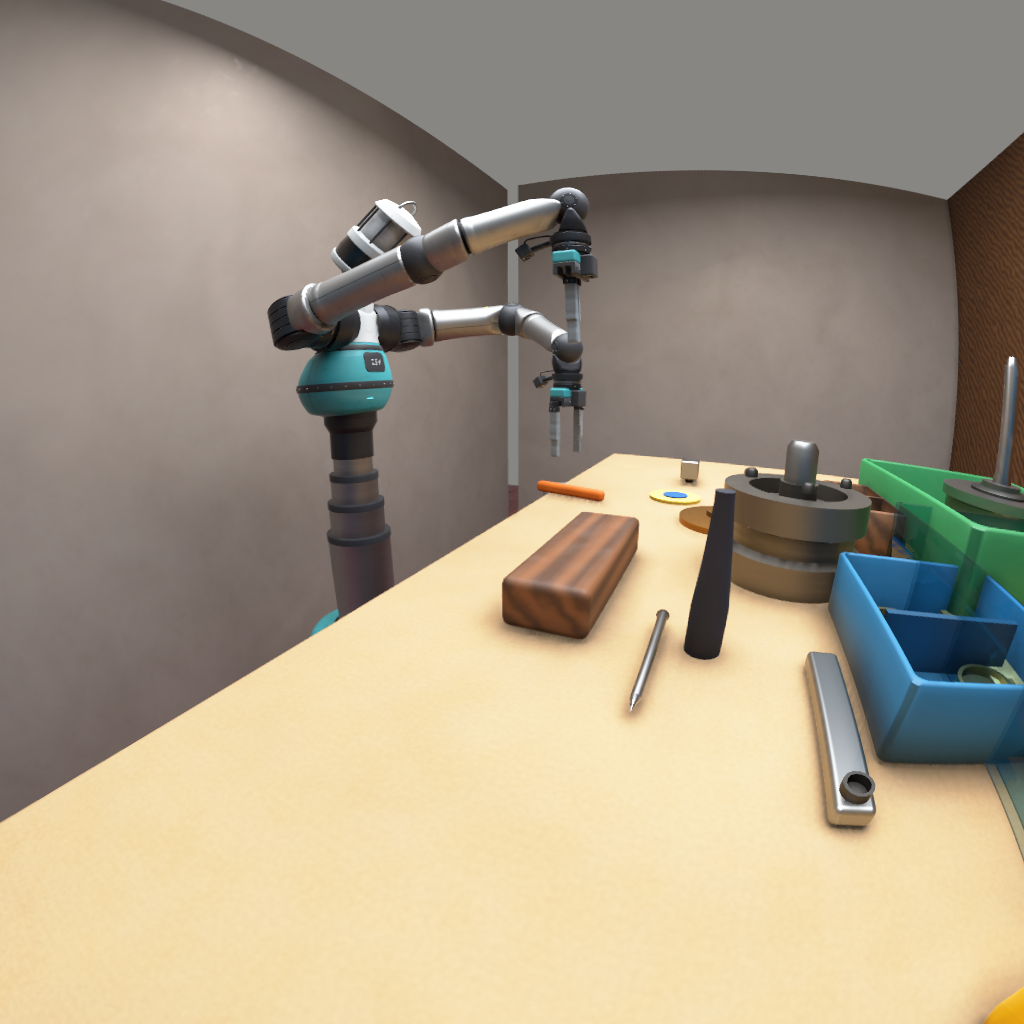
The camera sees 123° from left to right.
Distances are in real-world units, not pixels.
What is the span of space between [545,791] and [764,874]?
158mm

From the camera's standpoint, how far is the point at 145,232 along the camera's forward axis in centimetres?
89.7

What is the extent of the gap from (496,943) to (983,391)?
2989 mm

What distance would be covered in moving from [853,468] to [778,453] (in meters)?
0.49

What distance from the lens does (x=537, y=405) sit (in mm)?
3058

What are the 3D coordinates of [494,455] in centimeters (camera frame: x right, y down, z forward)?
(-11.4, -36.9, 309.9)

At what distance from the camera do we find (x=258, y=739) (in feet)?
1.04

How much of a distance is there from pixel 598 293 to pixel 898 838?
2.97 m

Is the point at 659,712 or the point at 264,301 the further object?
the point at 264,301

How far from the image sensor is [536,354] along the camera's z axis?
9.746 ft

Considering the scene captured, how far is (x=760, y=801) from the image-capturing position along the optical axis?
256 mm

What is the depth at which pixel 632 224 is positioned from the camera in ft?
8.17

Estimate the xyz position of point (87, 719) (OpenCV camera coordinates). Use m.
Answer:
(-1.209, 0.591, 0.880)

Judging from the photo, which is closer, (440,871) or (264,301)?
(440,871)

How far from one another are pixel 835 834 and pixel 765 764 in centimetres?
8.4

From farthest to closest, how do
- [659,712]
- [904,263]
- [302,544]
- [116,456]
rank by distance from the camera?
1. [904,263]
2. [302,544]
3. [116,456]
4. [659,712]

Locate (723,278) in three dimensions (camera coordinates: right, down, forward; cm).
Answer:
(123.4, -136.3, 236.4)

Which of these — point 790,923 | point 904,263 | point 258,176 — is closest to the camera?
point 790,923

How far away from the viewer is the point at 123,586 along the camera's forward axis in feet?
3.36

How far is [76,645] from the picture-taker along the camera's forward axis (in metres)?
0.88

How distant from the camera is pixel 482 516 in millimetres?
3041

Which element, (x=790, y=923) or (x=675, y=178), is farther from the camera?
(x=675, y=178)

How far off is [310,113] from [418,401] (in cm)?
144.8
